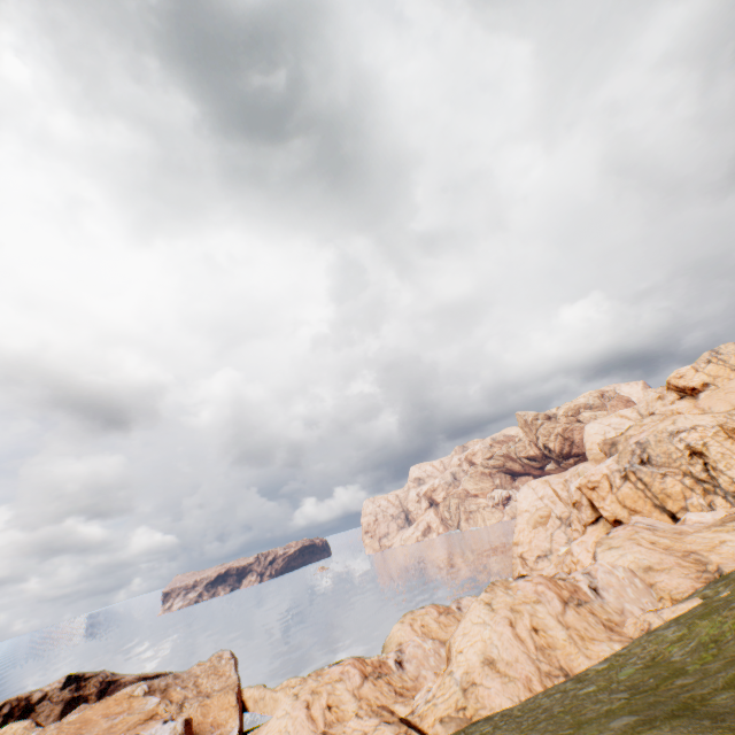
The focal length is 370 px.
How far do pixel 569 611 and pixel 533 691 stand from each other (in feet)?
21.4

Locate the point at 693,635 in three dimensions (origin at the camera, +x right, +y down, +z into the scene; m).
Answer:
(17.12, 14.10, 19.33)

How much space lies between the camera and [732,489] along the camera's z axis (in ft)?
155

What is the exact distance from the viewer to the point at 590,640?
947 inches

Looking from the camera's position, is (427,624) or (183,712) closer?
(427,624)

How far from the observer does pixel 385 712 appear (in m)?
21.5

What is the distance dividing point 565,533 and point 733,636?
65514mm

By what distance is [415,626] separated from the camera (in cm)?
4750

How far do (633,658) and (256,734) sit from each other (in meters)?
37.6

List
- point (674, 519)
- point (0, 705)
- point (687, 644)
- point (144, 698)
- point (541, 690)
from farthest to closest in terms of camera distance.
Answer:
point (0, 705), point (674, 519), point (144, 698), point (541, 690), point (687, 644)

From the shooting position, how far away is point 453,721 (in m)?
21.2

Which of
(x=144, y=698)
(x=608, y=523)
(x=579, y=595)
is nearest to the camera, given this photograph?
(x=579, y=595)

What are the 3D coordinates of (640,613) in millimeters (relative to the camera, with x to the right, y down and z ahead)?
(19645, 17742, 26469)

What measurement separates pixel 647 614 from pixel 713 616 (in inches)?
257

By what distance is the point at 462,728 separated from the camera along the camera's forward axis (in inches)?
803

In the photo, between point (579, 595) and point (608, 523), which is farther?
point (608, 523)

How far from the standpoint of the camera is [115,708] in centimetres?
4222

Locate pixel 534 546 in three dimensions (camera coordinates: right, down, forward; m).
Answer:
(35.95, 38.42, 79.06)

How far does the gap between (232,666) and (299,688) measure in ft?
139

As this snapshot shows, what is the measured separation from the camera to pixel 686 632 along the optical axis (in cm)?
2017

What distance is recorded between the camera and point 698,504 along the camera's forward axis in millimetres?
48094

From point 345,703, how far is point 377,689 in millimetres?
2728

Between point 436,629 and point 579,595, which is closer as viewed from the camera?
point 579,595
